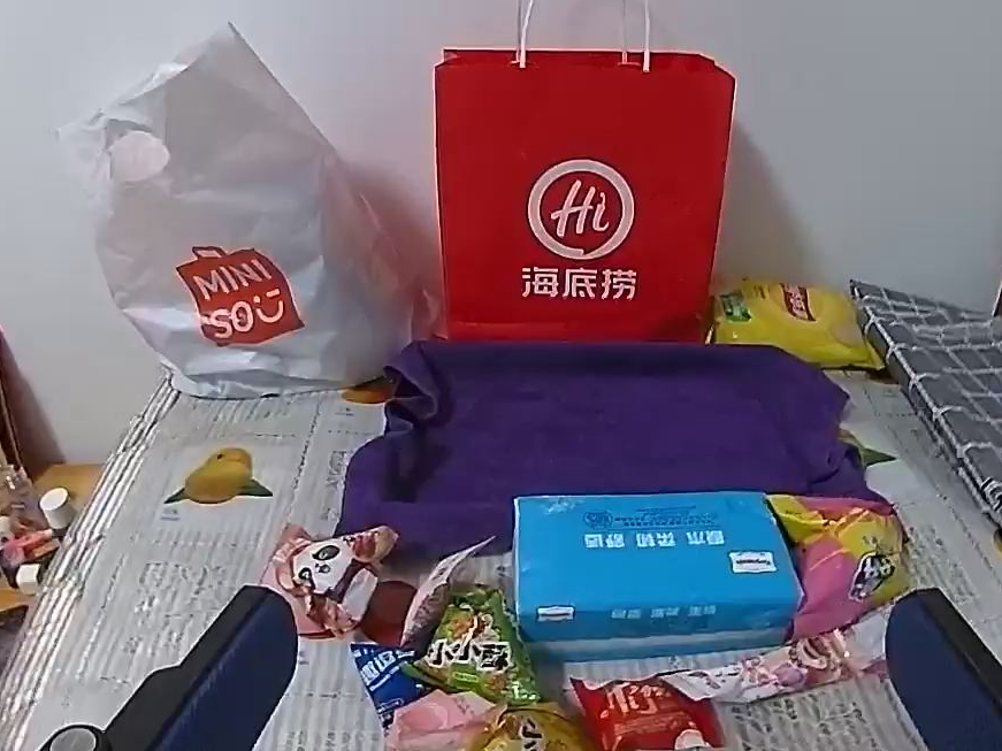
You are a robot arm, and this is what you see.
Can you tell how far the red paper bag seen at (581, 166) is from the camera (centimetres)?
53.4 centimetres from the camera.
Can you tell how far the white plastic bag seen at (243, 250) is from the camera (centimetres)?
48.5 centimetres from the camera.
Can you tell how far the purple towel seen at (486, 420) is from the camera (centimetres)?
57.0 centimetres from the camera.
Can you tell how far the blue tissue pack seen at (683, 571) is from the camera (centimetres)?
37.3 centimetres from the camera.
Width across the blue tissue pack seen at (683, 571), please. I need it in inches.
Around 3.7 inches across.
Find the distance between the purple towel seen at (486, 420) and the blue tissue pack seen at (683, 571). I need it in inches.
The distance is about 9.9 inches.
